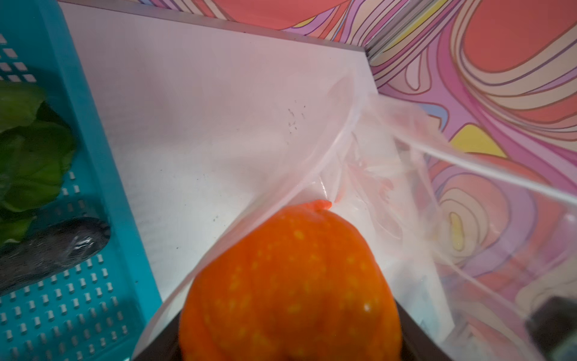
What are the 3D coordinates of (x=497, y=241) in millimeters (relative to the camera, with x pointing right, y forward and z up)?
(458, 446, -133)

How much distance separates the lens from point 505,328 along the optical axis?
465mm

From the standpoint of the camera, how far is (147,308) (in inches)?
6.01

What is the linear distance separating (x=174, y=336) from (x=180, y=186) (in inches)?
9.62

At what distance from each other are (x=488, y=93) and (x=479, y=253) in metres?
0.34

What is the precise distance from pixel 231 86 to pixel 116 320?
32.7 centimetres

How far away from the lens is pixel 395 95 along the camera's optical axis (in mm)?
586

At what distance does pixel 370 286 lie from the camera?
0.203 ft

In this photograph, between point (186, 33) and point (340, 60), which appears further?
point (340, 60)

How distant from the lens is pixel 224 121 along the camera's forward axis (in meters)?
0.33

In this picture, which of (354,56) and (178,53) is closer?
(178,53)

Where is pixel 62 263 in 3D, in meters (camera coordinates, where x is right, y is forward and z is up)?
(-0.205, 0.181, -0.073)

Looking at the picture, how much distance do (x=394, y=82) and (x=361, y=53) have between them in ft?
0.41

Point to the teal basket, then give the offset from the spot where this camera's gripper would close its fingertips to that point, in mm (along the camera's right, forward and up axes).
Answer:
(93, 125), offset (-156, 67, 89)

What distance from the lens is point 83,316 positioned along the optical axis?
20.5cm

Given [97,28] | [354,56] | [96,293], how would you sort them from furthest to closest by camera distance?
[354,56], [97,28], [96,293]

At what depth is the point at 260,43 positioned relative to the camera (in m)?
0.40

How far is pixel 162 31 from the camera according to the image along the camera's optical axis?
31.0cm

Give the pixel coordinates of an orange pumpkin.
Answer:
(290, 282)
